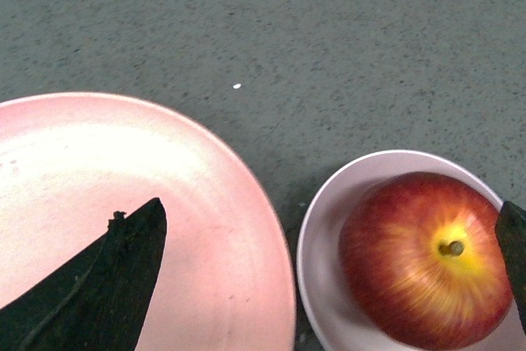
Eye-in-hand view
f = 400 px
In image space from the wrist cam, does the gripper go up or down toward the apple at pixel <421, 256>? down
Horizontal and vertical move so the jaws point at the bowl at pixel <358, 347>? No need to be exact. 2 cm to the right; 11 cm down
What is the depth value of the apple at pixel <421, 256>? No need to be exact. 16 cm
